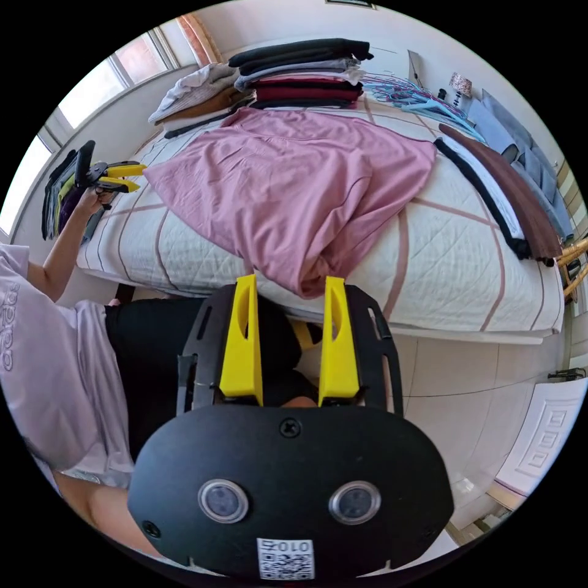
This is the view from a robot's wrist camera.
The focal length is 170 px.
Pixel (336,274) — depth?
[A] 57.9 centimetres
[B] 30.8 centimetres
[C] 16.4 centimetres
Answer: C
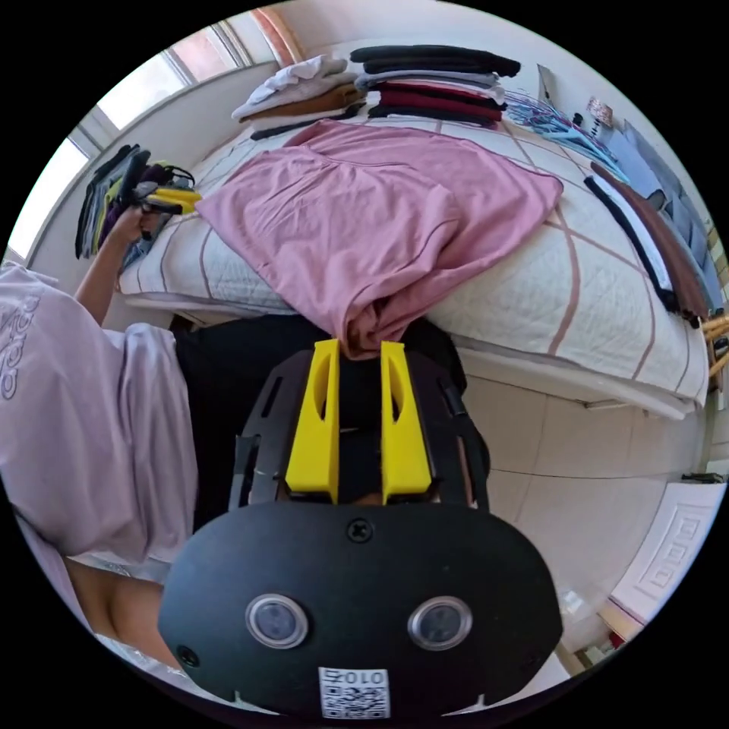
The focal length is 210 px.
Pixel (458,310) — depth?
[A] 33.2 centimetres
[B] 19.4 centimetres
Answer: B
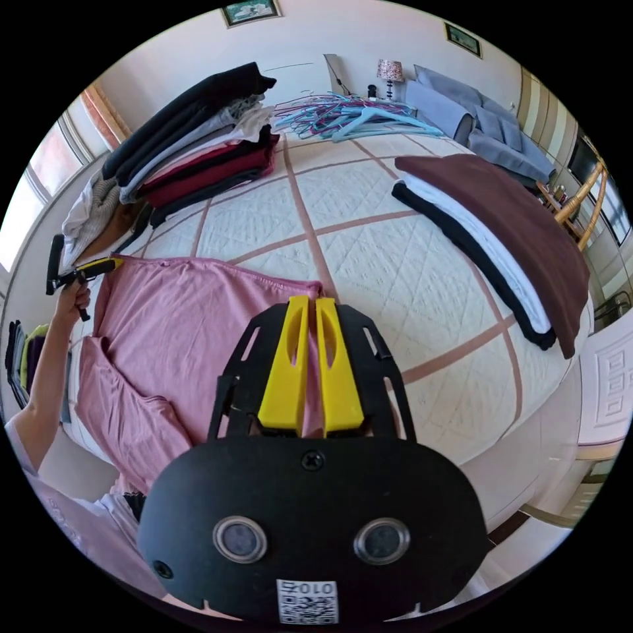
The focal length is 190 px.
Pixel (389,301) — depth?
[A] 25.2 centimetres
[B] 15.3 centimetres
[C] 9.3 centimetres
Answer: B
